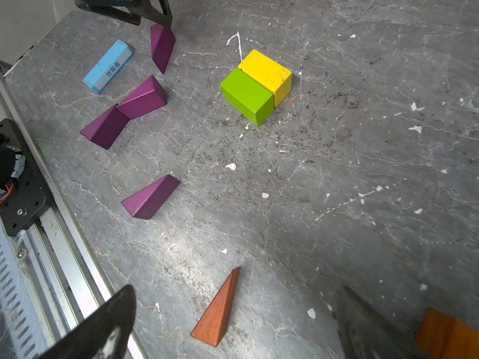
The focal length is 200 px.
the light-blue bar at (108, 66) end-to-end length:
8.6 centimeters
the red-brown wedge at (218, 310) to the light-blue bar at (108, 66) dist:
35.6 centimeters
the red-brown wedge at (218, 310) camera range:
17.5 centimeters
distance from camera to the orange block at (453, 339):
13.9 centimeters
